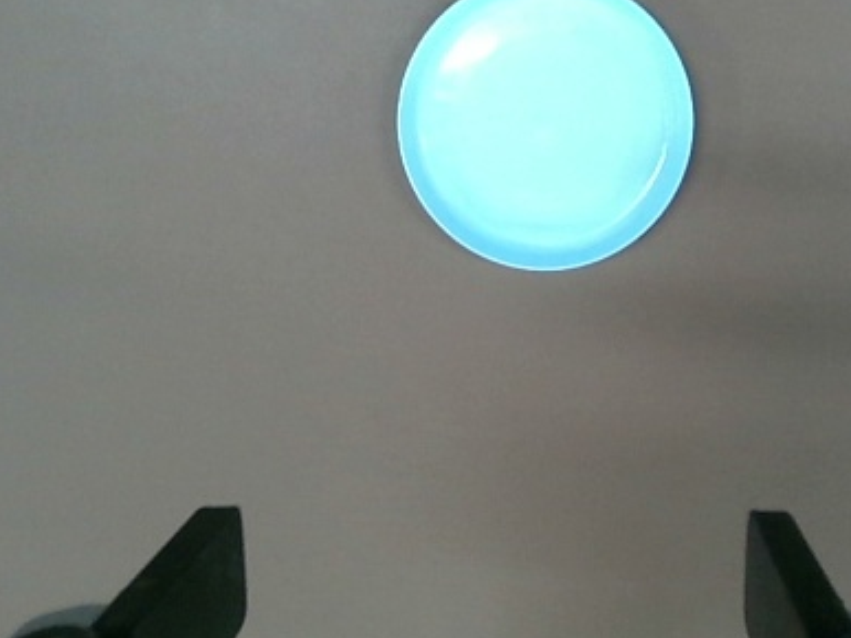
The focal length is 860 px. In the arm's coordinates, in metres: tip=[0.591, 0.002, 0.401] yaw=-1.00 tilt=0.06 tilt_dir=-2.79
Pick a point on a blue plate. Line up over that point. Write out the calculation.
Blue plate: pixel (544, 95)
Going straight down, the gripper lands at: (540, 245)
Error right in the image ~ 0.005 m
Error up in the image ~ 0.097 m
Image right, in the arm's axes = (cos(yaw), sin(yaw)) = (cos(-1.00), sin(-1.00)) = (0.540, -0.841)
Image up, in the arm's axes = (-sin(yaw), cos(yaw)) = (0.841, 0.540)
Move = error right * image right + error up * image up = 0.005 * (0.540, -0.841) + 0.097 * (0.841, 0.540) = (0.084, 0.048) m
Goal = tip + move = (0.591, 0.002) + (0.084, 0.048) = (0.675, 0.050) m
Distance to move = sqrt(0.084**2 + 0.048**2) = 0.097 m
Lined up before moving (within 0.02 m)? 0.097 >= 0.02, so no
